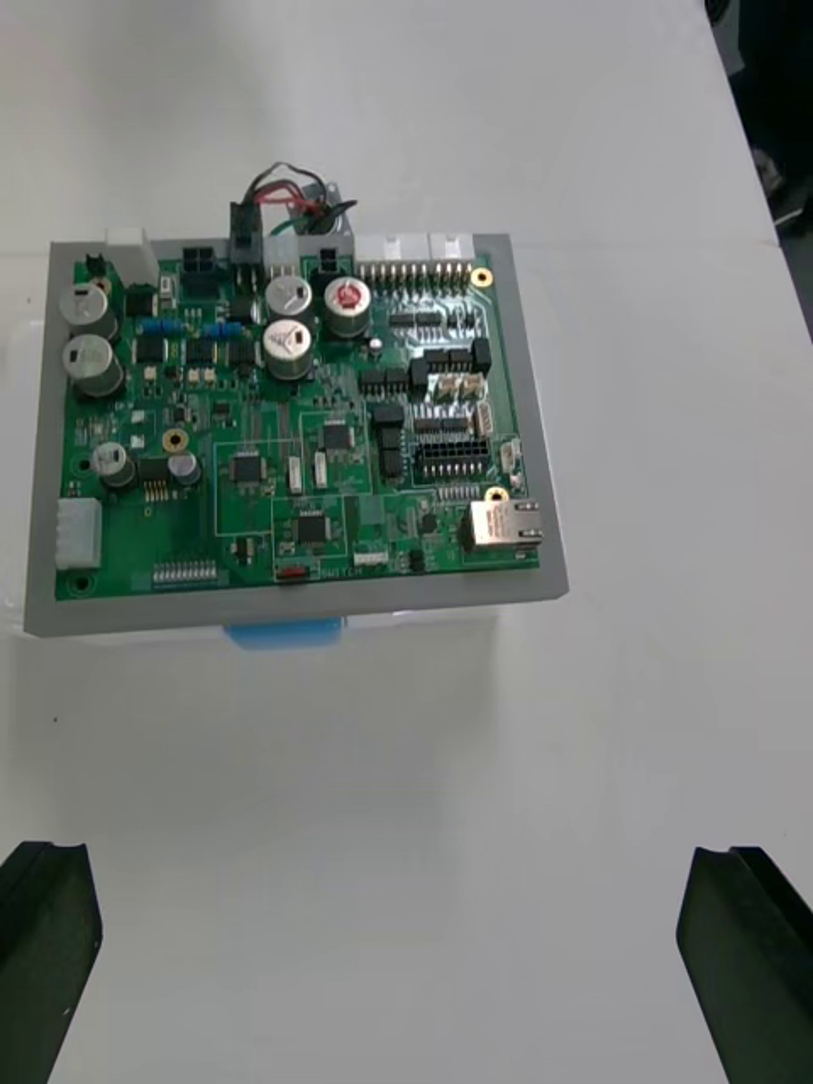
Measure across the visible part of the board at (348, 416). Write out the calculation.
Physical span ≈ 17.2 cm
Endpoints: (65, 430), (514, 409)
Apparent span = √((514 - 65)² + (430 - 409)²) = 449 px
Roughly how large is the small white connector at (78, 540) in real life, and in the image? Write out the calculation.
Physical span ≈ 2.5 cm
Endpoints: (78, 498), (78, 568)
Apparent span = 568 - 498 = 70 px
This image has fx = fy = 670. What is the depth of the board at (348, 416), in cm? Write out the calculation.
Depth = focal length · physical span / apparent span = 670 · 17.2 / 449 = 25.7 cm
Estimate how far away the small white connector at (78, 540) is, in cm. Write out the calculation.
Depth = focal length · physical span / apparent span = 670 · 2.5 / 70 = 23.9 cm
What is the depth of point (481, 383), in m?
0.264
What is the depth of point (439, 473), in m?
0.254
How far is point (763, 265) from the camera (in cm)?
48.0
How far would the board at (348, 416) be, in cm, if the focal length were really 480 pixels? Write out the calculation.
Depth = focal length · physical span / apparent span = 480 · 17.2 / 449 = 18.4 cm
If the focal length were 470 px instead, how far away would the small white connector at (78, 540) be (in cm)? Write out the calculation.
Depth = focal length · physical span / apparent span = 470 · 2.5 / 70 = 16.8 cm
